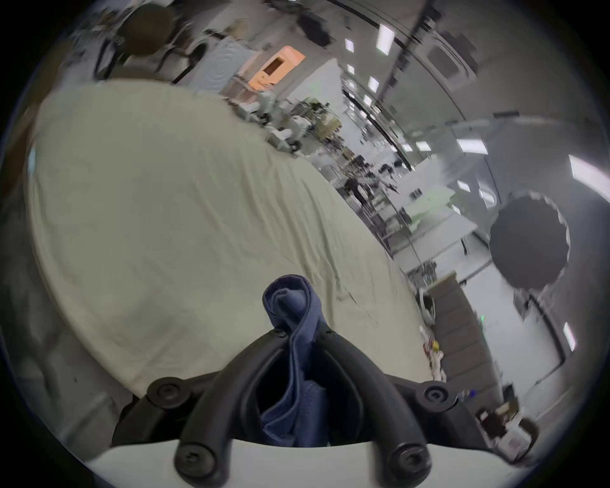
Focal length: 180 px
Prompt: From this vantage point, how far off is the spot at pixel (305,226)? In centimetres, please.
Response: 49.9cm.

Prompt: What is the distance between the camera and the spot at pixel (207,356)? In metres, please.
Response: 0.157m.

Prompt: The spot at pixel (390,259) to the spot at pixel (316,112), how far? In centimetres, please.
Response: 605.9cm.

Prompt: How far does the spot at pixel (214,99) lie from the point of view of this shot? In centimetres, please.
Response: 61.1cm.

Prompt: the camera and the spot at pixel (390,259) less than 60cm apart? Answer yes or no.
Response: No.

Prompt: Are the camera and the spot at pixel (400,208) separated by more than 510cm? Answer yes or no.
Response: No.

